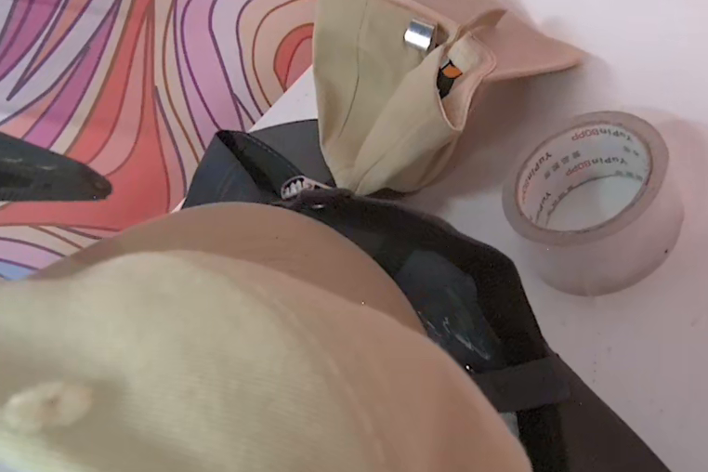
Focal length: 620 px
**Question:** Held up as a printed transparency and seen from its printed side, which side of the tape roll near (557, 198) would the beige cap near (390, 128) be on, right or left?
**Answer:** Left

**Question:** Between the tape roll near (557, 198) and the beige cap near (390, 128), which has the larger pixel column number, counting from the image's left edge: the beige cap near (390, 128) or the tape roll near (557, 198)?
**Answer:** The tape roll

